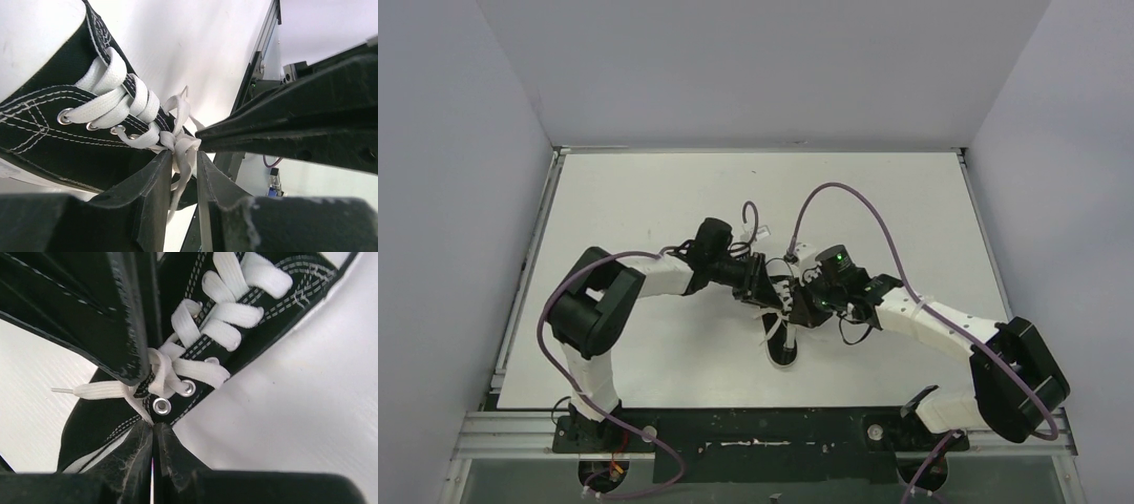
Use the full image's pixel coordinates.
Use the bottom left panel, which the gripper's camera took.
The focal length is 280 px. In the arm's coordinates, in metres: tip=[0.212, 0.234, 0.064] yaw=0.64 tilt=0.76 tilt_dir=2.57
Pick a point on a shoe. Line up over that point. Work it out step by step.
Shoe: at (99, 421)
Where the gripper would land: (156, 425)
Error right in the image ≈ -0.045 m
Error up in the image ≈ -0.007 m
Image right, in the arm's axes = (cos(yaw), sin(yaw)) = (cos(0.64), sin(0.64)) = (0.802, 0.597)
Image up, in the arm's axes = (-sin(yaw), cos(yaw)) = (-0.597, 0.802)
Move = error right × image right + error up × image up = -0.045 × (0.802, 0.597) + (-0.007) × (-0.597, 0.802) = (-0.032, -0.032) m
New position = tip + move = (0.212, 0.234) + (-0.032, -0.032) = (0.180, 0.202) m
Distance to move = √((-0.032)² + (-0.032)²) = 0.045 m
Lined up before moving (within 0.02 m)? 0.045 ≥ 0.02, so no
